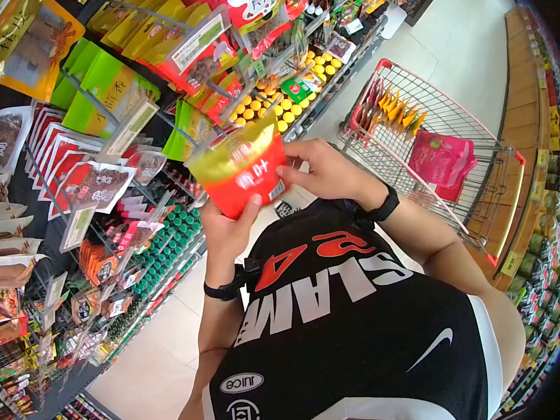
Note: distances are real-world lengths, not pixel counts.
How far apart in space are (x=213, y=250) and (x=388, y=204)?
27.3 centimetres

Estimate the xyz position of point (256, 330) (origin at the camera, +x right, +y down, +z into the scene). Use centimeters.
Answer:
(-2.4, 15.3, 26.1)

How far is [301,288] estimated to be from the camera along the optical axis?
302 mm

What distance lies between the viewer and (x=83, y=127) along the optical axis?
26.8cm

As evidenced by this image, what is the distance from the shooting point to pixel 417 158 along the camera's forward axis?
2.949 feet

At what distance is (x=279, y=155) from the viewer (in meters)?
0.327

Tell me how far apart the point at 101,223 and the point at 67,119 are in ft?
1.307

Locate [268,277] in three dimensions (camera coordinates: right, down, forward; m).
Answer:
(-0.017, 0.109, 0.361)

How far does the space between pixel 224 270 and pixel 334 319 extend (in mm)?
195

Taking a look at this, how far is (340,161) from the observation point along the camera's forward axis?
0.993 ft

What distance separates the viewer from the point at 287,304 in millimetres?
288

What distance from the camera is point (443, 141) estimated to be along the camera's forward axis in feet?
2.625

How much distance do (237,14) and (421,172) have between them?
93.8cm

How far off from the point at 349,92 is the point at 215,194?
1338 millimetres

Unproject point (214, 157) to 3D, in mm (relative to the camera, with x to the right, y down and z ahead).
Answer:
(-80, -64, 268)

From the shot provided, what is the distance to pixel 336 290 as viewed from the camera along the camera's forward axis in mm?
268

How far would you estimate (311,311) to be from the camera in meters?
0.251

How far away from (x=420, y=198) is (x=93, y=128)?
114.0 centimetres
